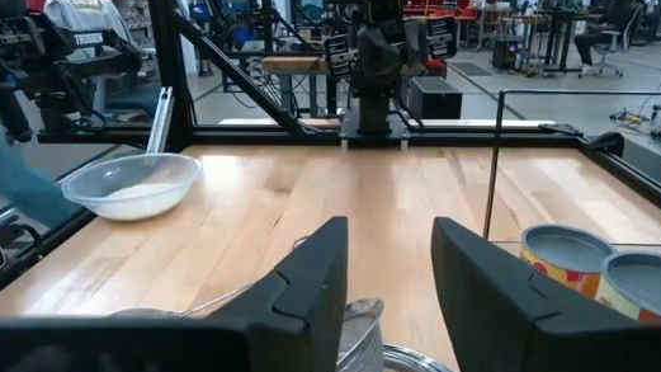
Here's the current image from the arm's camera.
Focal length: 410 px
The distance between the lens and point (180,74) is 743 mm.
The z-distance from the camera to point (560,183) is 573 mm.
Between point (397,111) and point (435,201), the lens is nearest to point (435,201).
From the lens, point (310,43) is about 2170 mm away.
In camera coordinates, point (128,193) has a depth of 553 mm.
